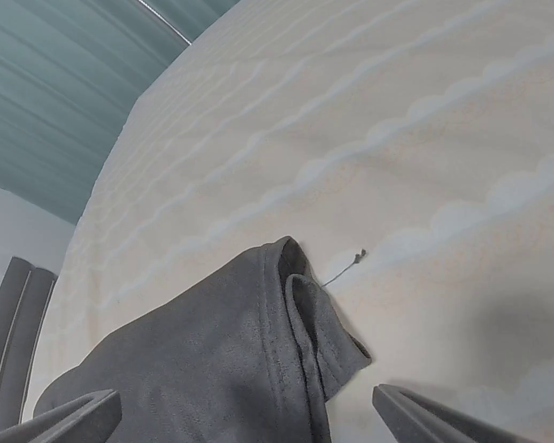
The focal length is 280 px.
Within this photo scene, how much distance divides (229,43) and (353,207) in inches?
22.43

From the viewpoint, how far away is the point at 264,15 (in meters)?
0.51

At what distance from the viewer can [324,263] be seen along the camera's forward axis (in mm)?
144

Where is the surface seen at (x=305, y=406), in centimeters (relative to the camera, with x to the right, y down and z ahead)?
(1.3, 7.2, 9.6)

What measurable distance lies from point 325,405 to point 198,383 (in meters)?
0.06

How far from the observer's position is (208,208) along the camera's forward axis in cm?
24.1

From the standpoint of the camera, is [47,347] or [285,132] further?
[47,347]

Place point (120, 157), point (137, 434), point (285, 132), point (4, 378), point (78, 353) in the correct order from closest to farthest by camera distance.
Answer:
point (137, 434) → point (285, 132) → point (78, 353) → point (120, 157) → point (4, 378)

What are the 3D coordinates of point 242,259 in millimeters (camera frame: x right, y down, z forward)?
(-18, 21, 148)

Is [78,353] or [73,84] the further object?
[73,84]

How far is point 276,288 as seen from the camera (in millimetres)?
124

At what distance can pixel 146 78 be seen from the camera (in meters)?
1.35

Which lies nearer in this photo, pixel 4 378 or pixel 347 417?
pixel 347 417

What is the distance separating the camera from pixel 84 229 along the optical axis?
1.809 ft

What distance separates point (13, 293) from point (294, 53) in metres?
2.07

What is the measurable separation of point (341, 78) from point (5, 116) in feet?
6.63

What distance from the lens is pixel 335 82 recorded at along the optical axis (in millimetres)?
226

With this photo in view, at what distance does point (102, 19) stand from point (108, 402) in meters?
1.67

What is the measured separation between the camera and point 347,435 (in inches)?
3.59

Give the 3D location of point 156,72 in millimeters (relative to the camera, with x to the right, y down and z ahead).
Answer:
(-623, -824, 1335)

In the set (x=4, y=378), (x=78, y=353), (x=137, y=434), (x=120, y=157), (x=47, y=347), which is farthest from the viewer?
(x=4, y=378)

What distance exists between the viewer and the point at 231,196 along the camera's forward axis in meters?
0.23

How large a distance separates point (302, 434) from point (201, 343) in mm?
66
